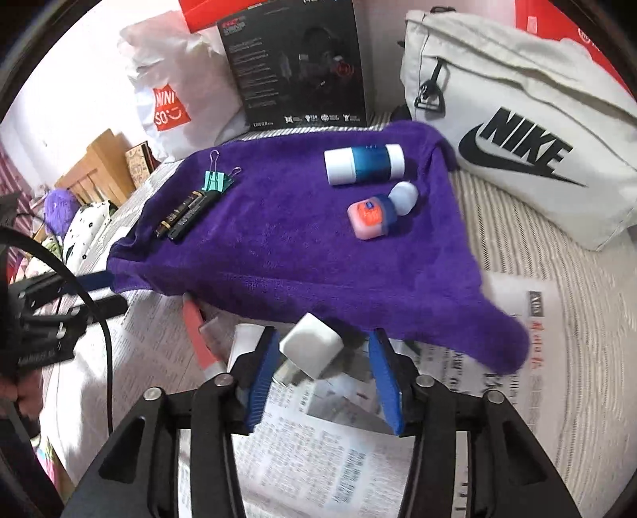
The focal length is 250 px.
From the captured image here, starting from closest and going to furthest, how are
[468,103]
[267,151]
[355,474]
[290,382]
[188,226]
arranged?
1. [355,474]
2. [290,382]
3. [468,103]
4. [188,226]
5. [267,151]

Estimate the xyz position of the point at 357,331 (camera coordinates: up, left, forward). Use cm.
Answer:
(-3.7, -2.1, 14.7)

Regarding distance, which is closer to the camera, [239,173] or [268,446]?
[268,446]

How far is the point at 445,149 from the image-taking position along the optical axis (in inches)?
8.26

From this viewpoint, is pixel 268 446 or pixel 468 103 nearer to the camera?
pixel 268 446

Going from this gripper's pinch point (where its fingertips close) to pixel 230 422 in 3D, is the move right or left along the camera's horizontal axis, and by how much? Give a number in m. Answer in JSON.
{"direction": "left", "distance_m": 0.030}

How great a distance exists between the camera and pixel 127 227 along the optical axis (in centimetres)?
29.3

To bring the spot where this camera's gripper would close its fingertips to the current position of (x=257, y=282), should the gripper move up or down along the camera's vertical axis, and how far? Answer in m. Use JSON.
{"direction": "up", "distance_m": 0.029}

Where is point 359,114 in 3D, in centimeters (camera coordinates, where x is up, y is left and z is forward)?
(23.5, -5.4, 31.3)

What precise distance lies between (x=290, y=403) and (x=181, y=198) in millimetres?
284

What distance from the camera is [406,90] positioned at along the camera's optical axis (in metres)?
0.224

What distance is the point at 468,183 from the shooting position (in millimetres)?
223

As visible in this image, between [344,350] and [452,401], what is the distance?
3.63 inches

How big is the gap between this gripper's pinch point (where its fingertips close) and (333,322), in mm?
17

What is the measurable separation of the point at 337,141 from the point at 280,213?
0.367 ft

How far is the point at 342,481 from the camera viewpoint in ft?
0.330

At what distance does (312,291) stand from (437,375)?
93mm

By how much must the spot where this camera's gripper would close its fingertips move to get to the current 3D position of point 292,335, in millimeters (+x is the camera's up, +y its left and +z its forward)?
(0, 19, 6)

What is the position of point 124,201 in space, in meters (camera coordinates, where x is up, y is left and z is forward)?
(0.269, 0.777, 0.691)

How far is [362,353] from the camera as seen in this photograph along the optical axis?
14.8cm

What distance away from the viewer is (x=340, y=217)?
211 mm

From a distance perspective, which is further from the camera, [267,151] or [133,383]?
[267,151]

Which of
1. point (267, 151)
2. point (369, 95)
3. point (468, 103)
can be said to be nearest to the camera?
point (468, 103)

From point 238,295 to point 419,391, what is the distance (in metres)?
0.120

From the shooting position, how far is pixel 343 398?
133 millimetres

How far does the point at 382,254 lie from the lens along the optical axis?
0.182 m

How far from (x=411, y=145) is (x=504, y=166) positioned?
10.3 centimetres
